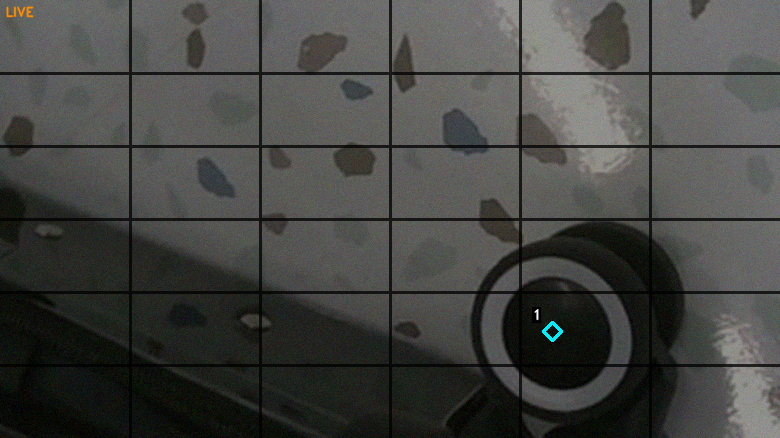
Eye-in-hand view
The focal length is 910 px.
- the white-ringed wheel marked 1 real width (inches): 3
